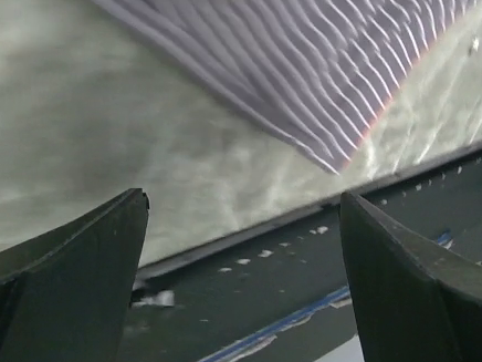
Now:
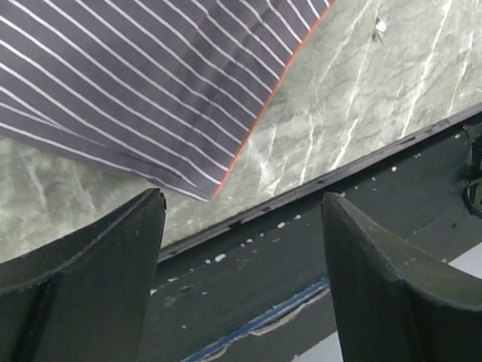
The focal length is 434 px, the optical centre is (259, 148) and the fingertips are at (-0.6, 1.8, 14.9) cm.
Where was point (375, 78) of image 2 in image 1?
[462, 87]
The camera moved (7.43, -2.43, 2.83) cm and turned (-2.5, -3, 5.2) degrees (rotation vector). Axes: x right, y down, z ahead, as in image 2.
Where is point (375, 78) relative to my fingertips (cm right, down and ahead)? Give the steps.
Same point in image 1: (462, 87)
Lens distortion: small
Corrected for the turn = (462, 87) rotated by (2.5, 3, -5.2) degrees = (485, 46)
Disparity in x = 485 - 375 = 110 px
Pixels from centre = 485 - 259 = 226 px
Depth = (focal length · move right - pixels from centre · move ahead) / disparity = (434 · 7.43 - 226 · 2.83) / 110 = (3224.62 - 639.58) / 110 = 2585.04 / 110 = 23.5 cm
Right of the camera = (x - centre x) · depth / focal length = (375 - 259) · 23.5 / 434 = 6.3 cm
Down from the camera = (y - centre y) · depth / focal length = (78 - 148) · 23.5 / 434 = -3.8 cm
From the fingertips = (right, down, depth) - fingertips = (6.3, -3.8, 23.5) - (-0.6, 1.8, 14.9) = (6.9, -5.6, 8.6) cm
Between the fingers? no
